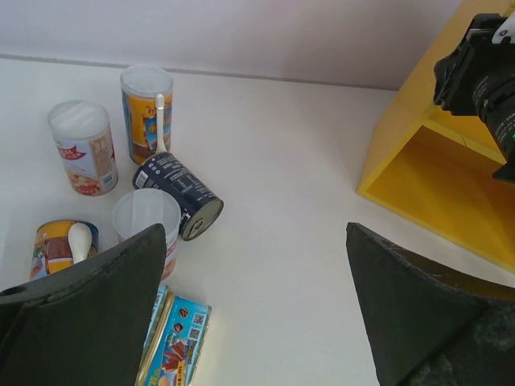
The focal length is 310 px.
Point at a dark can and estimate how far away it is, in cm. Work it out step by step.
Pixel: (162, 172)
Endpoints: (144, 161), (209, 226)
Apparent size = √((209 − 144)² + (226 − 161)²) = 92 px
Physical size ≈ 12.5 cm
Distance from the camera = focal length × physical size ÷ apparent size = 310 × 12.5 ÷ 92 = 42.1 cm
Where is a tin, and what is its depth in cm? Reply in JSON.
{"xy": [52, 256], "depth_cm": 32.6}
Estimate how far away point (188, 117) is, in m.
0.587
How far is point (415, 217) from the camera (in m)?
0.564
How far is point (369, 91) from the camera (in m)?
0.807
